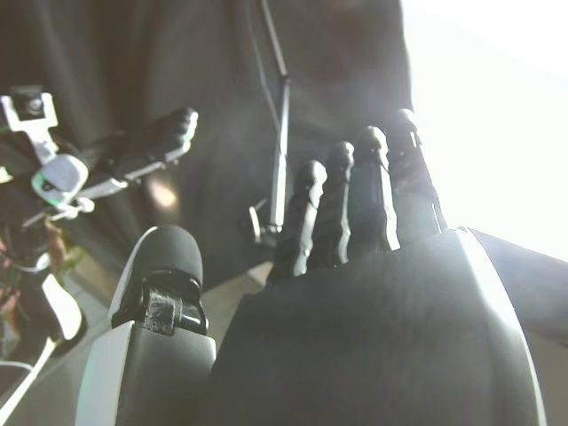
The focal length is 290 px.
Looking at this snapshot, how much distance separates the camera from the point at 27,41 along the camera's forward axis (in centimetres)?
70.7

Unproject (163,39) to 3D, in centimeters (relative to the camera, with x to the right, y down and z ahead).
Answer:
(-36.8, -49.1, 76.1)

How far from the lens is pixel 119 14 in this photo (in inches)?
28.14

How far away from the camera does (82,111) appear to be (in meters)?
0.83

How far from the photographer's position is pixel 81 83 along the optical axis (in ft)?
2.58

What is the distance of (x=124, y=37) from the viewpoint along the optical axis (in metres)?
0.75

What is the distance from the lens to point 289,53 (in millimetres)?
830

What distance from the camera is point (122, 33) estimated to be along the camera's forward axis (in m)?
0.74

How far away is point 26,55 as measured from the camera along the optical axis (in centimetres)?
72.2

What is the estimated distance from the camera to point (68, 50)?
73.8cm
